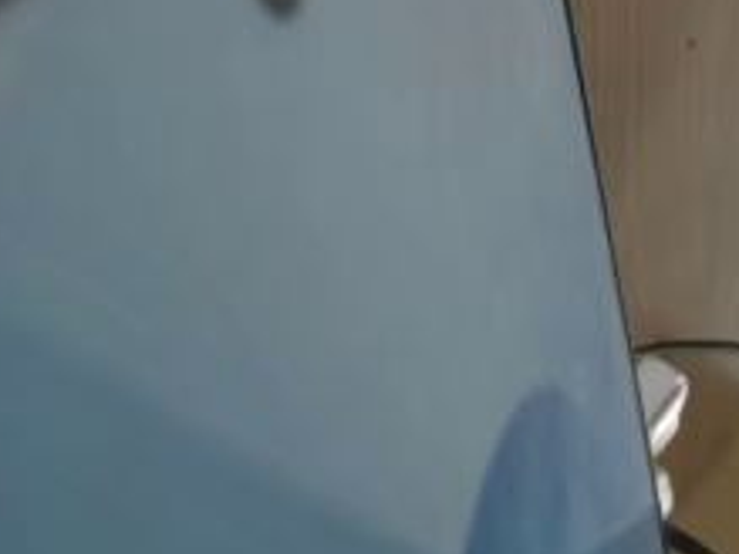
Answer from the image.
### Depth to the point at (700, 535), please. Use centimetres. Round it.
94 centimetres.

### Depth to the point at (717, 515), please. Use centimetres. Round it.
94 centimetres.

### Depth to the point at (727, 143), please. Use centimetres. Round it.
50 centimetres.

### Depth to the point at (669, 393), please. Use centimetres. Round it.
55 centimetres.

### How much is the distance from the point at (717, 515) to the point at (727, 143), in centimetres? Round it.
55 centimetres.

